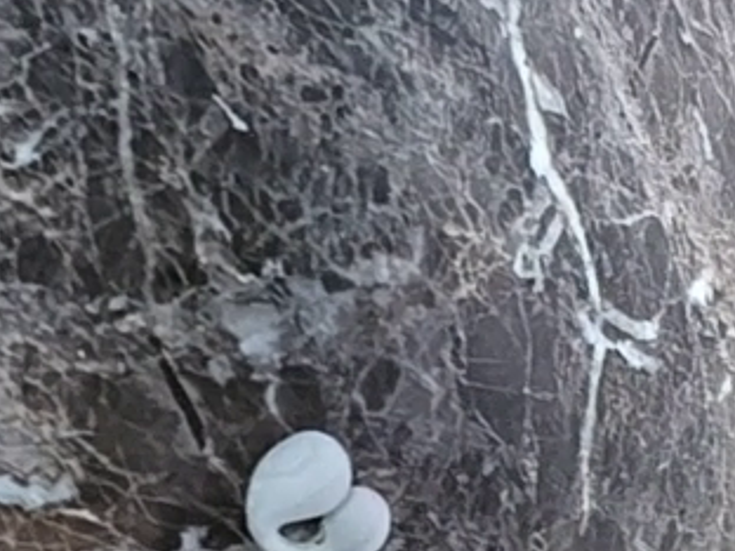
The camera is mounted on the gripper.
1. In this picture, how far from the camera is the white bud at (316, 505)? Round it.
5 inches
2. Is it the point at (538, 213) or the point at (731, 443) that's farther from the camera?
the point at (731, 443)
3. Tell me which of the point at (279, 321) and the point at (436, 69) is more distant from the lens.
the point at (436, 69)
